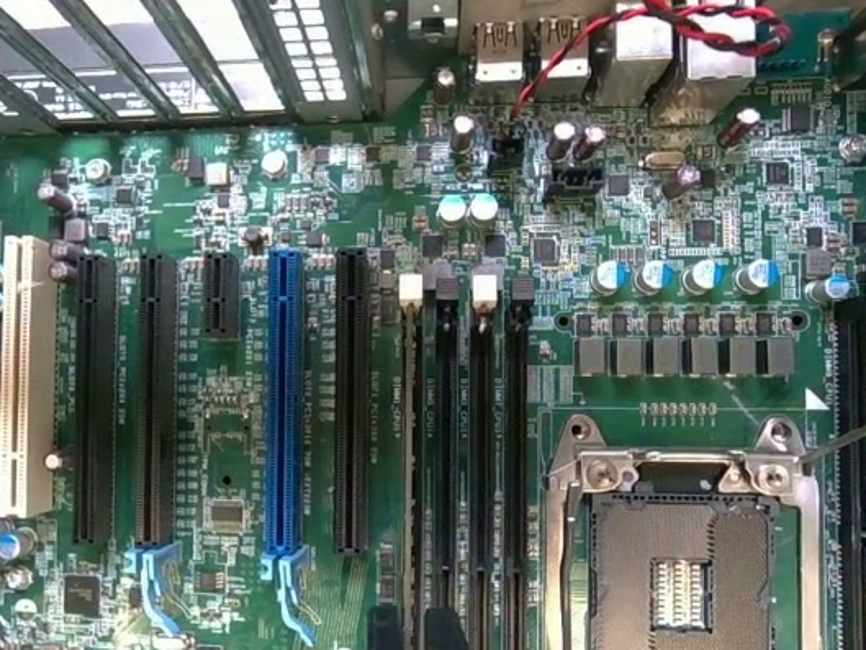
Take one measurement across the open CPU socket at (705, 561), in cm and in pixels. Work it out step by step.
Actual size ≈ 7.6 cm
Edge pixels: (548, 559), (819, 563)
Size in the image = √((819 − 548)² + (563 − 559)²) = 271 px
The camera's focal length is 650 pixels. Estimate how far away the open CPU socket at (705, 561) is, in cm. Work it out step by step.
Distance from the camera = focal length × actual size ÷ size in the image = 650 × 7.6 ÷ 271 = 18.2 cm
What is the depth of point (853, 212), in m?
0.184
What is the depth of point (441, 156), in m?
0.198
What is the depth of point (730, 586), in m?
0.184
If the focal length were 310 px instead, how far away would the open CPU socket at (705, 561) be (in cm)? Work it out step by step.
Distance from the camera = focal length × actual size ÷ size in the image = 310 × 7.6 ÷ 271 = 8.7 cm
